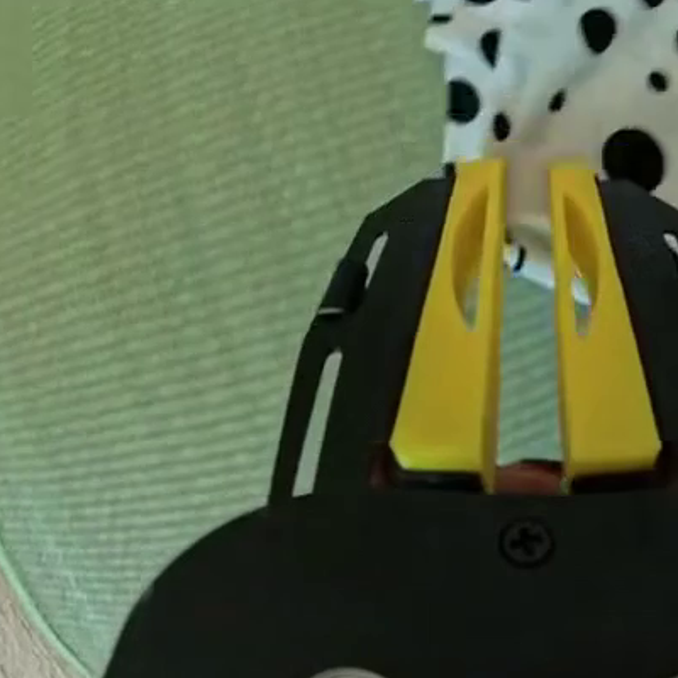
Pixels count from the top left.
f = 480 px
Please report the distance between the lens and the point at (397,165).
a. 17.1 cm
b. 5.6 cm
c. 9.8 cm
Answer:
a. 17.1 cm
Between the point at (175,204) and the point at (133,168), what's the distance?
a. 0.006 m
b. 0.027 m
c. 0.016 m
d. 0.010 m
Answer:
b. 0.027 m
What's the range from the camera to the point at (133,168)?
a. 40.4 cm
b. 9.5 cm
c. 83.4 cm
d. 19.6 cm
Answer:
d. 19.6 cm
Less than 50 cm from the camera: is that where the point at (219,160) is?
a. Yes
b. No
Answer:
a. Yes
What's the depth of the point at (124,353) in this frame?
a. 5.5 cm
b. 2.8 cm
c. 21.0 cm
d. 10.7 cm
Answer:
c. 21.0 cm
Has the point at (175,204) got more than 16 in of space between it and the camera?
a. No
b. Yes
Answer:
a. No
